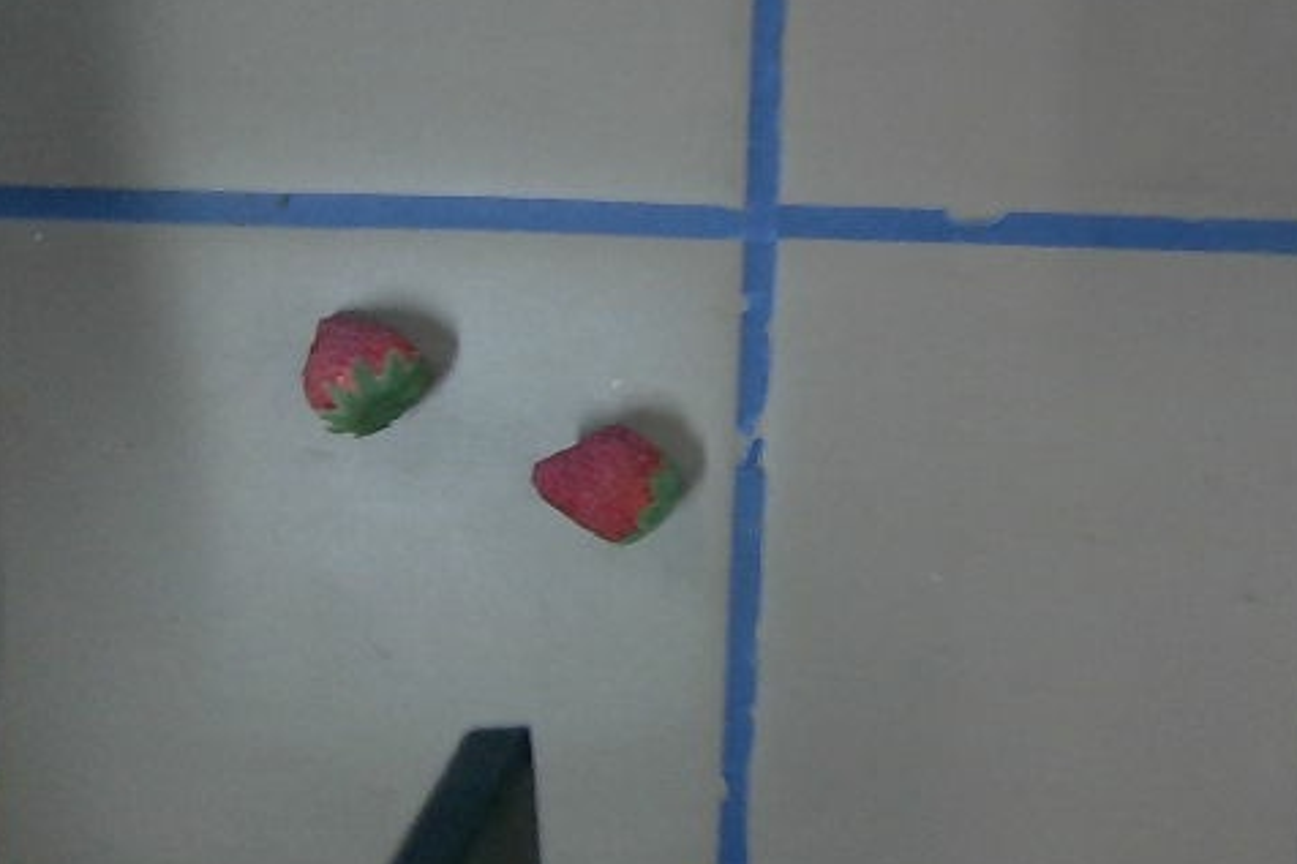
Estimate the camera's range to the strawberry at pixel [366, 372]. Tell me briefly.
Maybe 0.346 meters.
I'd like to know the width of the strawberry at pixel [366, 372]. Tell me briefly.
Maybe 0.031 meters.
